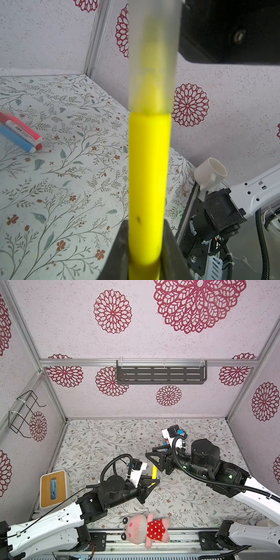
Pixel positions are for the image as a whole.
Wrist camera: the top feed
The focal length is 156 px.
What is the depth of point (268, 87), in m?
0.509
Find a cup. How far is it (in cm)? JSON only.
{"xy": [211, 173], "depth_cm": 53.8}
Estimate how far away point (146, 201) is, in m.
0.058
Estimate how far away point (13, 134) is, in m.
0.383
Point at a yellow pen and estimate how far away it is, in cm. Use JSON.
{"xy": [149, 170], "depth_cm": 5.4}
